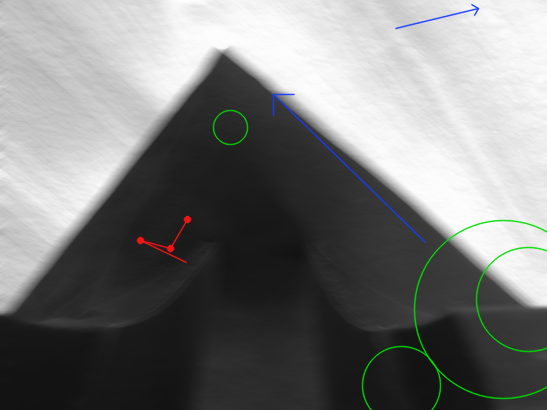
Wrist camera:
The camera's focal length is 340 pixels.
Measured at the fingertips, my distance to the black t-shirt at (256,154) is 4.3 cm.
